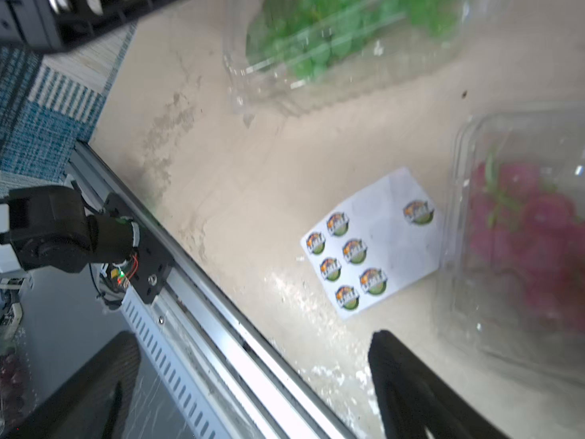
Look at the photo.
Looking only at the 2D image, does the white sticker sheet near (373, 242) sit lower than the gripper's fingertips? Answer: no
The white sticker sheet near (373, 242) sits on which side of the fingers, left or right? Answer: right
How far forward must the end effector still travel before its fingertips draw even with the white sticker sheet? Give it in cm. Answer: 12.9 cm
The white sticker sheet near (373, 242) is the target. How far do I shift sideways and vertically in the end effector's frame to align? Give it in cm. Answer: right: 10.1 cm; down: 4.7 cm
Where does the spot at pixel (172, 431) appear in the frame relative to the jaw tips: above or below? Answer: below
